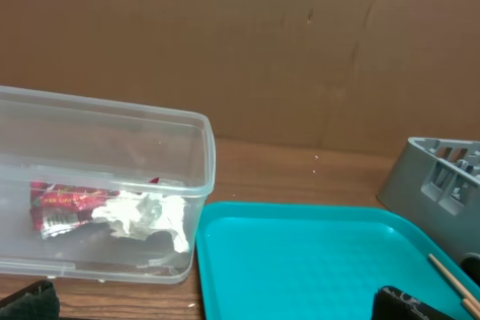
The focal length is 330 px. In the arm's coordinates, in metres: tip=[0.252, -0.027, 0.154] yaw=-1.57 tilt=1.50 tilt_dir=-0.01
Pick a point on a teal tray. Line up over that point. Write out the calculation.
Teal tray: at (298, 261)
Where the gripper would land: below the image
Offset right in the image ≈ 0.119 m
Offset up in the image ≈ 0.206 m
Image right, in the arm's axes = (cos(yaw), sin(yaw)) = (cos(-1.57), sin(-1.57)) = (0.001, -1.000)
Image up, in the arm's axes = (-sin(yaw), cos(yaw)) = (1.000, 0.001)
Move = offset right × image right + offset up × image up = 0.119 × (0.001, -1.000) + 0.206 × (1.000, 0.001) = (0.206, -0.119) m
Target = tip + move = (0.252, -0.027) + (0.206, -0.119) = (0.458, -0.146) m
Distance to move = √(0.206² + (-0.119)²) = 0.238 m
Lined up before the move (within 0.02 m)? 0.238 ≥ 0.02, so no
